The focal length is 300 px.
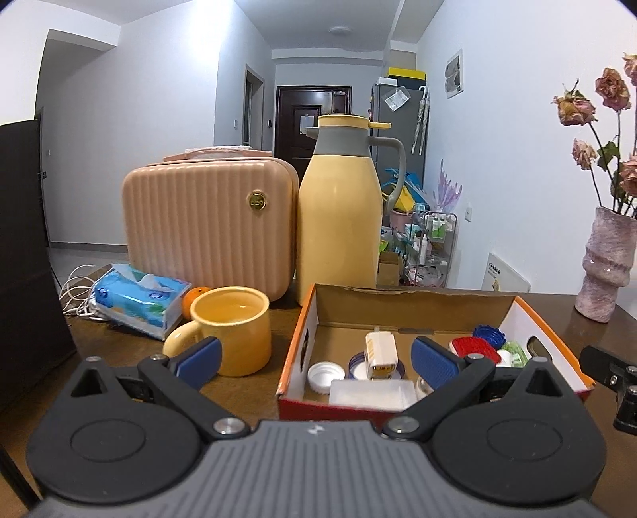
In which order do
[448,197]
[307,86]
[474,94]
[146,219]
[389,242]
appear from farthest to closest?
[307,86], [389,242], [448,197], [474,94], [146,219]

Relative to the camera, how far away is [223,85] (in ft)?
7.749

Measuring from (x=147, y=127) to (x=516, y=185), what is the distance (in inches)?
119.54

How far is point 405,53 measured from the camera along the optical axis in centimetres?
284.0

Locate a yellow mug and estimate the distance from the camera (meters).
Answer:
(235, 330), 0.306 meters

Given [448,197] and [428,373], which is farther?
[448,197]

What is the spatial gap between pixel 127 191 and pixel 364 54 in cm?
450.8

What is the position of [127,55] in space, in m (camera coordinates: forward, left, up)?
(2.069, 2.026, 2.240)

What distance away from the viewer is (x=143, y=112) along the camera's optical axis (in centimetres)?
229.9

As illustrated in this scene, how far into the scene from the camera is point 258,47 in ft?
10.222

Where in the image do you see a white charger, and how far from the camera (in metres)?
(380,350), 0.314 metres

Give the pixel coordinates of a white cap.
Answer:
[326, 374]

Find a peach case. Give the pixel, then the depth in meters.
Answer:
[211, 223], 0.434 meters

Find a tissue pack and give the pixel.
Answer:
[139, 299]

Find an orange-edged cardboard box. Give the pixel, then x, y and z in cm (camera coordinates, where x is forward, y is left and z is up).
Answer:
(414, 305), at (41.8, -14.1, -5.7)

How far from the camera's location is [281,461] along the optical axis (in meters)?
0.048

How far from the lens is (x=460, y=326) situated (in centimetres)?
42.0

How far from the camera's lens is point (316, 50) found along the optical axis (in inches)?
142.87

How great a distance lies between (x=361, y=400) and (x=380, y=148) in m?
2.869

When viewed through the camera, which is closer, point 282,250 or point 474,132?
point 282,250

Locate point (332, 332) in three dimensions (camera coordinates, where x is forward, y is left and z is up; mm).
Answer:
(426, -22, -96)

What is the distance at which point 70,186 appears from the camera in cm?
259.8

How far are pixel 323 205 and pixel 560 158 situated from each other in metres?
1.027
